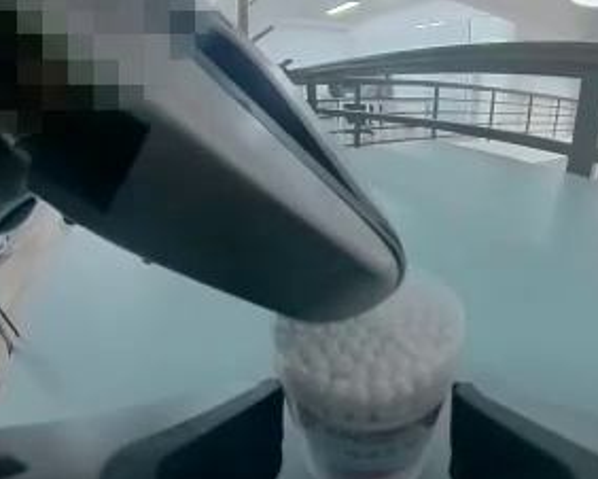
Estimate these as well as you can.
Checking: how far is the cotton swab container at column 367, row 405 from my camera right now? About 0.071 meters from the camera.
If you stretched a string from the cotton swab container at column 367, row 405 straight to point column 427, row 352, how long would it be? ~0.020 meters
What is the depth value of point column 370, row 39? 4.295 meters or so.
